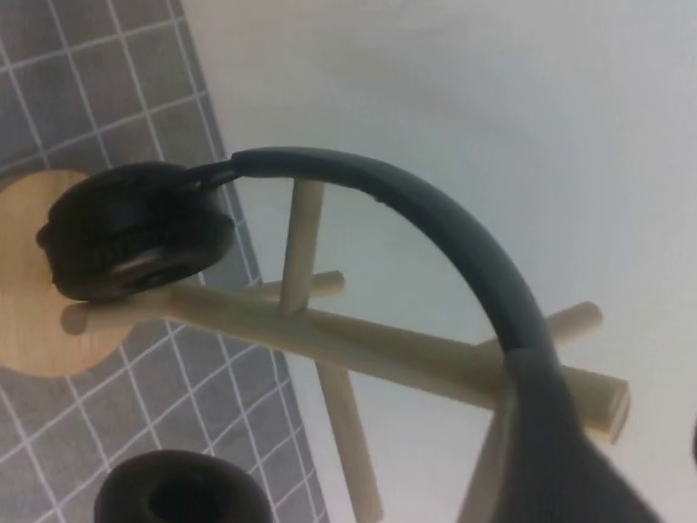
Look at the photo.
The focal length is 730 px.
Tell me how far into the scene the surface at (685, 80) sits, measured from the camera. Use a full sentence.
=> In this image, the depth of the surface at (685, 80) is roughly 36.5 cm.
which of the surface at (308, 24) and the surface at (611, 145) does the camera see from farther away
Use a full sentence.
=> Comparing how far the surface at (308, 24) and the surface at (611, 145) are from the camera, the farther is the surface at (308, 24).
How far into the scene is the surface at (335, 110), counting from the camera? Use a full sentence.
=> The camera sees the surface at (335, 110) at a depth of 47.6 cm.
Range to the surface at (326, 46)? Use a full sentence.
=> The camera's distance to the surface at (326, 46) comes out to 46.3 cm.
